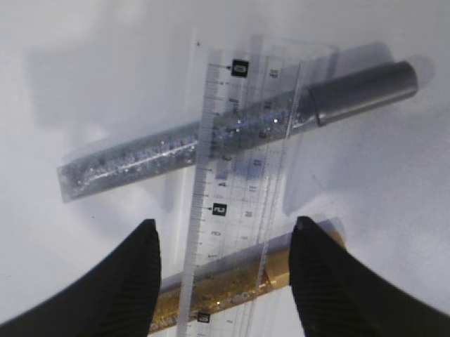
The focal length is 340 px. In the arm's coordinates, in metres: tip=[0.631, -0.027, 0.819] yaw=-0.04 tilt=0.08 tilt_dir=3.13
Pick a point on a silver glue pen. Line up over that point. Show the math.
Silver glue pen: at (225, 140)
Spot straight below the gripper: (224, 218)
Gap right in the image ~ 0.000 m
Gap up in the image ~ 0.029 m
Image right, in the arm's axes = (cos(yaw), sin(yaw)) = (cos(-0.04), sin(-0.04)) = (0.999, -0.040)
Image up, in the arm's axes = (-sin(yaw), cos(yaw)) = (0.040, 0.999)
Move = gap right * image right + gap up * image up = 0.000 * (0.999, -0.040) + 0.029 * (0.040, 0.999) = (0.001, 0.029) m
Target = tip + move = (0.631, -0.027) + (0.001, 0.029) = (0.632, 0.002) m
Distance to move = sqrt(0.001**2 + 0.029**2) = 0.029 m
Already lined up (within 0.02 m)? 0.029 >= 0.02, so no
